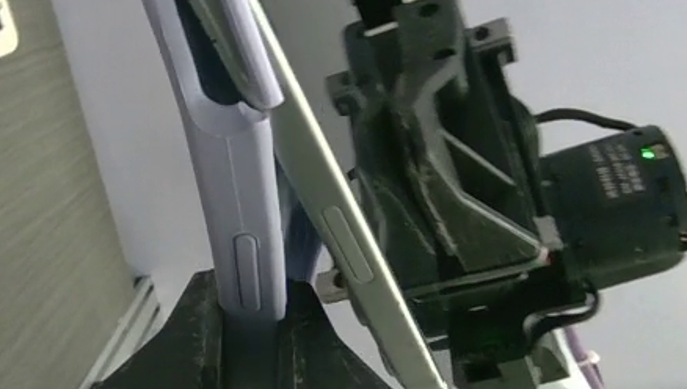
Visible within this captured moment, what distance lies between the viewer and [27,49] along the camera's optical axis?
609mm

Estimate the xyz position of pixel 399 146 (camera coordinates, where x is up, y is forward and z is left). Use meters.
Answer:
(0.011, 0.161, -0.012)

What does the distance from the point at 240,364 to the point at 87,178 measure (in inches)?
24.89

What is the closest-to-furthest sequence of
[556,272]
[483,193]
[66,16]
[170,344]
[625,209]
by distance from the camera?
[170,344] → [483,193] → [625,209] → [556,272] → [66,16]

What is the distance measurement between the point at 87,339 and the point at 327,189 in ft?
1.930

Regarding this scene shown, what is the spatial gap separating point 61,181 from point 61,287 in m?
0.108

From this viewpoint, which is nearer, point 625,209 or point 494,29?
point 494,29

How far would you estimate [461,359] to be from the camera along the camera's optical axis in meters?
0.335

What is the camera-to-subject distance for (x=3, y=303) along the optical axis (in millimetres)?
500

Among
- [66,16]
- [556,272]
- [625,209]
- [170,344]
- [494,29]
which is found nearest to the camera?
[170,344]

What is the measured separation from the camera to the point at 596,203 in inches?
11.50

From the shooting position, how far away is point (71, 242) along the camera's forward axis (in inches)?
25.06

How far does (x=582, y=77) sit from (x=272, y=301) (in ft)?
2.305

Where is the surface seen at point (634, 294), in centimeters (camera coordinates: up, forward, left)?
(-11.7, 83.5, -33.6)

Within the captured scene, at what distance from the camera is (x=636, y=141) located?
0.297 m

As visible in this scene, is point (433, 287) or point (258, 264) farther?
point (433, 287)

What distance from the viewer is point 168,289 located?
0.828 m

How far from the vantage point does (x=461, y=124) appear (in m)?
0.223

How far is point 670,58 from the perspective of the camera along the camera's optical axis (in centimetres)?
74.8

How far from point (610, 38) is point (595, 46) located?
0.016 m

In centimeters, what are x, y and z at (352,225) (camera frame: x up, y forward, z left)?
(-0.6, 12.2, -0.1)

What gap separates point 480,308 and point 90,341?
447 mm

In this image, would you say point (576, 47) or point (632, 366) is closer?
point (576, 47)
